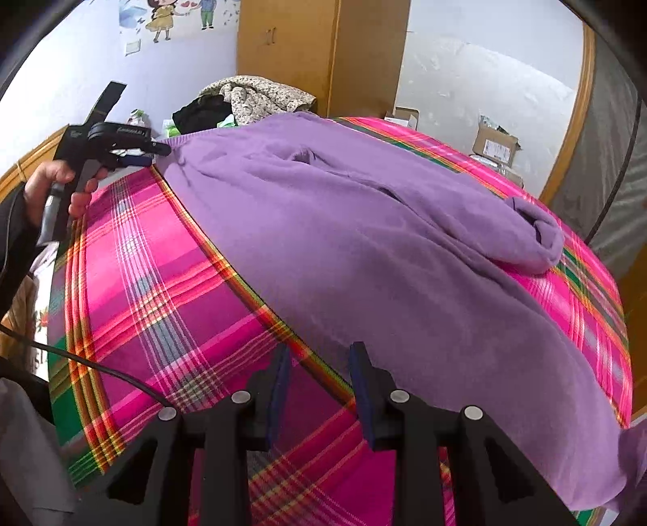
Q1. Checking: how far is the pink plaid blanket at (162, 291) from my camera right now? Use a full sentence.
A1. The range from the camera to the pink plaid blanket at (162, 291) is 5.9 inches.

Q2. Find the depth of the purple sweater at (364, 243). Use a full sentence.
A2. The purple sweater at (364, 243) lies at roughly 6.8 inches from the camera.

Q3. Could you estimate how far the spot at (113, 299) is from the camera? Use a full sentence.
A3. The camera is separated from the spot at (113, 299) by 5.5 inches.

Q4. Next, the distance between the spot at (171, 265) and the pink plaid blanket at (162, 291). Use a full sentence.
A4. Going straight from the spot at (171, 265) to the pink plaid blanket at (162, 291) covers 1.0 inches.

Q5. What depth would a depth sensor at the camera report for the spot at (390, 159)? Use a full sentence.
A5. The image puts the spot at (390, 159) at a depth of 11.9 inches.

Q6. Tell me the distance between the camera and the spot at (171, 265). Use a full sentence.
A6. The spot at (171, 265) has a depth from the camera of 6.6 inches.

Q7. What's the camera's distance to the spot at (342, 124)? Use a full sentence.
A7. The distance between the lens and the spot at (342, 124) is 17.8 inches.

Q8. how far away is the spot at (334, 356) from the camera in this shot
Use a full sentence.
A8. Measured from the camera, the spot at (334, 356) is 5.2 inches away.

